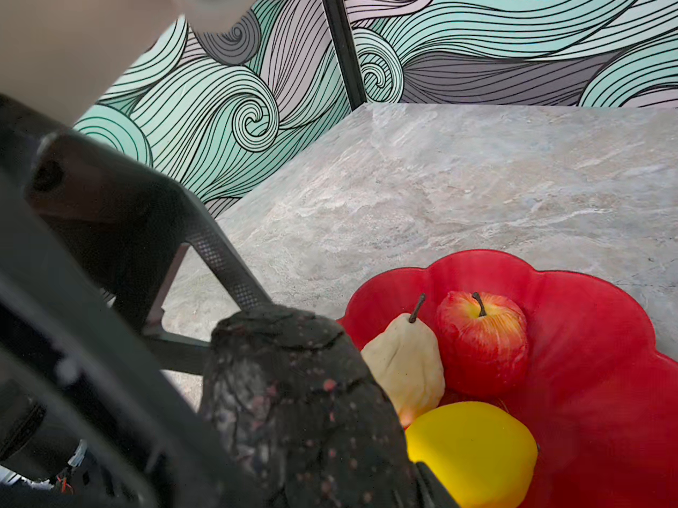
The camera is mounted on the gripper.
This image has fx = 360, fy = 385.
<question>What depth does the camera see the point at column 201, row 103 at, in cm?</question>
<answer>66.6 centimetres</answer>
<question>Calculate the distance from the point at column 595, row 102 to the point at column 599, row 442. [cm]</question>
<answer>49.7 centimetres</answer>
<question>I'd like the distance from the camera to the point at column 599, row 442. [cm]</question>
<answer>24.7 centimetres</answer>
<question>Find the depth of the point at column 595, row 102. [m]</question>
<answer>0.574 metres</answer>
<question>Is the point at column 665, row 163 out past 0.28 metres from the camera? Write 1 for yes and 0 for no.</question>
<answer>1</answer>
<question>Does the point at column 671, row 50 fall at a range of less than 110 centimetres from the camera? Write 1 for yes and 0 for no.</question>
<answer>1</answer>
